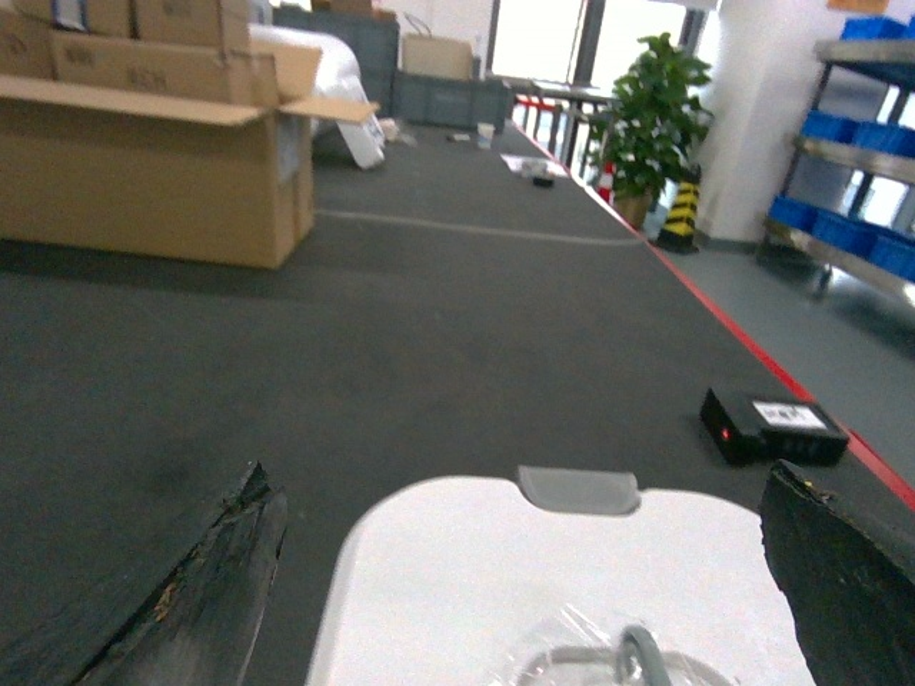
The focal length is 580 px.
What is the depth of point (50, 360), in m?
0.66
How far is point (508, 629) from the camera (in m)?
0.24
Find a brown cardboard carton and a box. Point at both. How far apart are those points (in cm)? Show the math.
Brown cardboard carton: at (23, 36), depth ~ 84.9 cm
Box: at (182, 22), depth ~ 84.4 cm
Difference across the image ~ 23.4 cm
Depth difference = 84.9 - 84.4 = 0.5 cm
Total distance = sqrt(difference across the image**2 + depth difference**2) = sqrt(23.4**2 + 0.5**2) = 23.4 cm
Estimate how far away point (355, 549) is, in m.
0.27
